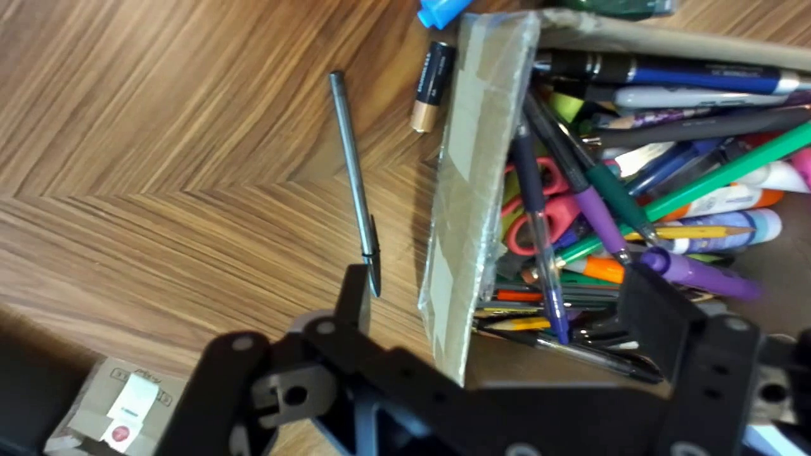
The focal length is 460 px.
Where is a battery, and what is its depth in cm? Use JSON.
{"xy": [433, 85], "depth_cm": 25.8}
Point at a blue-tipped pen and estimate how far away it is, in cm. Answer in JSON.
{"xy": [542, 240], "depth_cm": 24.9}
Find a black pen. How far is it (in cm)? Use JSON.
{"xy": [357, 180], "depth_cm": 28.4}
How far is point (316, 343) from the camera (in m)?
0.109
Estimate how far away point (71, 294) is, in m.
0.296
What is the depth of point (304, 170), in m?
0.281
